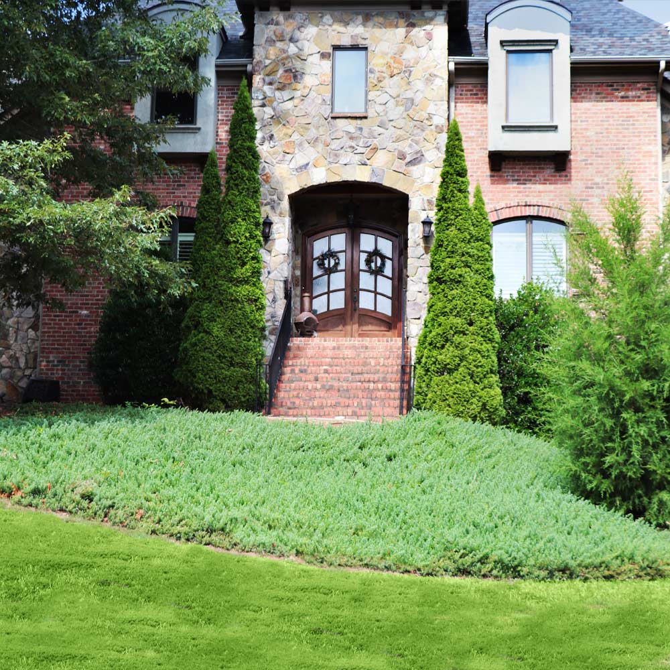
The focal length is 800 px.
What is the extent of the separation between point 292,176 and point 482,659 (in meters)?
9.78

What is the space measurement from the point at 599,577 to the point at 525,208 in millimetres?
8258

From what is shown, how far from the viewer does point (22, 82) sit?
10852 millimetres

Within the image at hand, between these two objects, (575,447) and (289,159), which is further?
(289,159)

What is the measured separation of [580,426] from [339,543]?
9.43ft

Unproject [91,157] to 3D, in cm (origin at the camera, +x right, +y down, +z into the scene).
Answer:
(-356, -259, 1167)

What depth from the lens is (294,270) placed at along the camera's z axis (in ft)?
46.9

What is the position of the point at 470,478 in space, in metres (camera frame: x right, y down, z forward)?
(1.40, 1.48, 8.24)

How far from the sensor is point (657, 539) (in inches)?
279

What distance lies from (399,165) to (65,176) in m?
5.21

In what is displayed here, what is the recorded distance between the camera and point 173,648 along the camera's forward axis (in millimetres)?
4516

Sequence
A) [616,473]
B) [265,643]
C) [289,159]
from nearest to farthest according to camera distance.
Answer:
[265,643] < [616,473] < [289,159]

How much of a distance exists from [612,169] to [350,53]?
4811 millimetres

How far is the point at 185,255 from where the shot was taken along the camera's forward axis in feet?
45.6

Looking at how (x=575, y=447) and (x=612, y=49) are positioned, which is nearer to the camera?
(x=575, y=447)

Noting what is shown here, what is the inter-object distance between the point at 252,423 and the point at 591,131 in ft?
26.0

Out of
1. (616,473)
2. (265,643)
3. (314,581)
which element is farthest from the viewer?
(616,473)

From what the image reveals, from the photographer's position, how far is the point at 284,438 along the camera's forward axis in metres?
9.02

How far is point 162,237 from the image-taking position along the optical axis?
1397 cm

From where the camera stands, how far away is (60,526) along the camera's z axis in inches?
244

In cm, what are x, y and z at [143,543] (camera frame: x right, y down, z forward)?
(-147, 160, 613)

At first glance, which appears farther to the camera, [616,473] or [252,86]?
[252,86]

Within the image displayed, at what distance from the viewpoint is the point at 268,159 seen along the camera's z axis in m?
13.2
